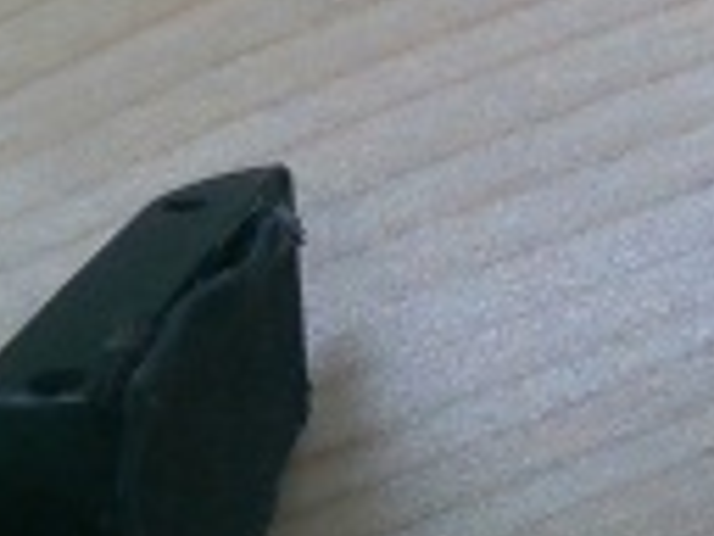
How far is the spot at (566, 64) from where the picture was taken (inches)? 4.9
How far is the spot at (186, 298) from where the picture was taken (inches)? 3.0
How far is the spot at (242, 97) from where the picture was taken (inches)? 5.0
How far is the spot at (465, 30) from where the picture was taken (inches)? 5.1
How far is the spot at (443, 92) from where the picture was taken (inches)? 4.9
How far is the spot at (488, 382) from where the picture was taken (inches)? 4.5
